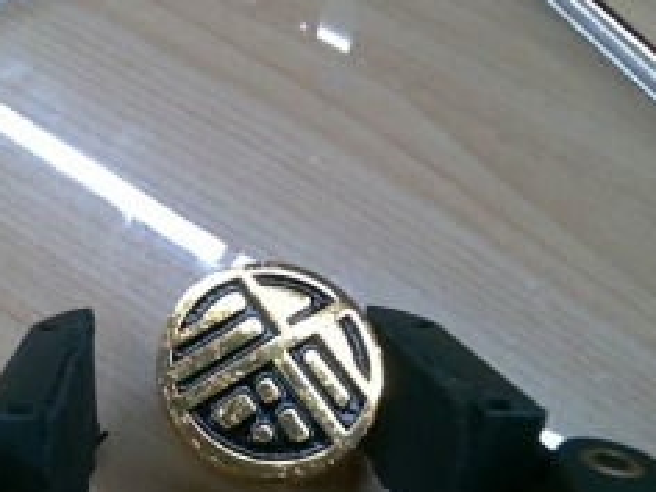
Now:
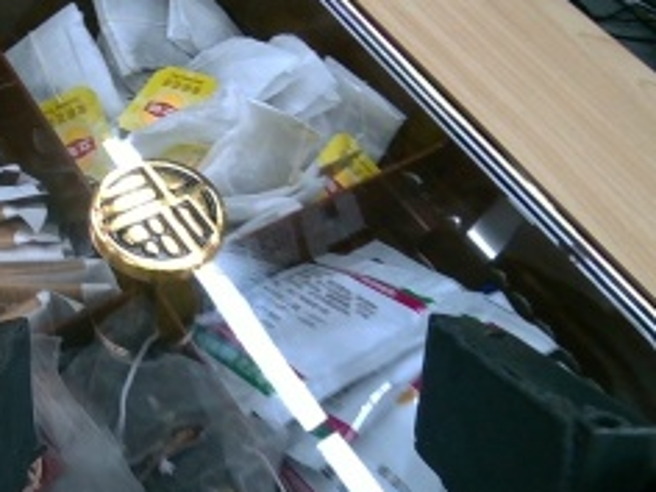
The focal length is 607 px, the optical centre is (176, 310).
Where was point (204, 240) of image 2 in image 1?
moved
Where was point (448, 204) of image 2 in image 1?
out of view
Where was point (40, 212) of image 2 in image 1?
out of view
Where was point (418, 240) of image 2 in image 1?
out of view
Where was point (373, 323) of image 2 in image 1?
out of view
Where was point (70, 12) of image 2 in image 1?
out of view
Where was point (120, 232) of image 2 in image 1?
moved
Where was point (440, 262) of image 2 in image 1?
out of view
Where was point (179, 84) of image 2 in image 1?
out of view
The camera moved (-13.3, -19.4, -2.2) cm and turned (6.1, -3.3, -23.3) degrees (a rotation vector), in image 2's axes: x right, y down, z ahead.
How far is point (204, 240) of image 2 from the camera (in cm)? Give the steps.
Match in image 1: it moved, so can't triangulate
Estimated depth ≈ 14.3 cm
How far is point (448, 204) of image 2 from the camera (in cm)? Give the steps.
Match in image 1: out of view, so can't triangulate
Estimated depth ≈ 22.1 cm
